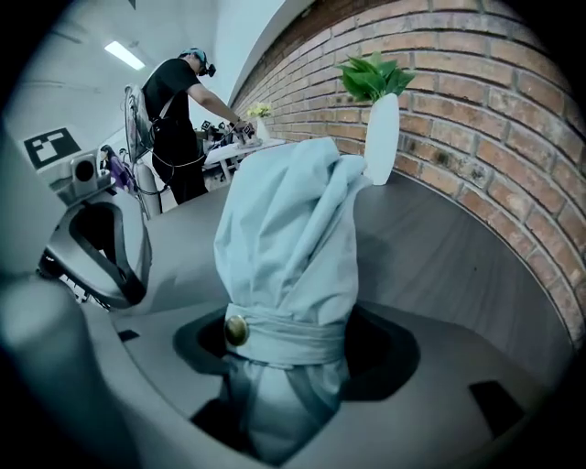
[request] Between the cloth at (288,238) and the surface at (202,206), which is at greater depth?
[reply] surface at (202,206)
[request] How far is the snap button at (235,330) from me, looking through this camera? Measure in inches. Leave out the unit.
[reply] 2.3
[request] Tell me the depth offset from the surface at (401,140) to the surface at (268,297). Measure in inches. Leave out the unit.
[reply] -9.2
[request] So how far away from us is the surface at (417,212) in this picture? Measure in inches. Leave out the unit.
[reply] 8.8
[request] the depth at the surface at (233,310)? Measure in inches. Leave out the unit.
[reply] 2.5
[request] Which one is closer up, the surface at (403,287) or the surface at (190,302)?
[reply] surface at (403,287)
